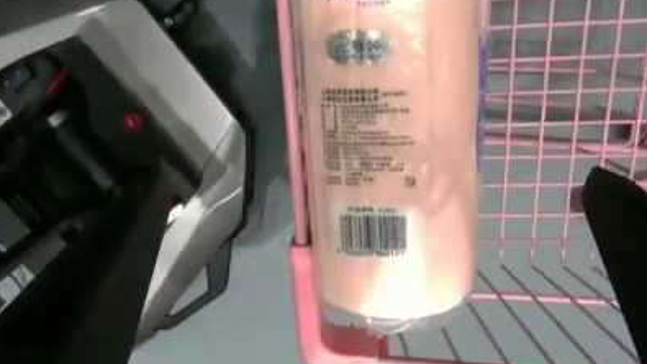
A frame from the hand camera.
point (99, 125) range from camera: 80 centimeters
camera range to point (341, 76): 22 centimeters
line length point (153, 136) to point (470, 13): 65 centimeters
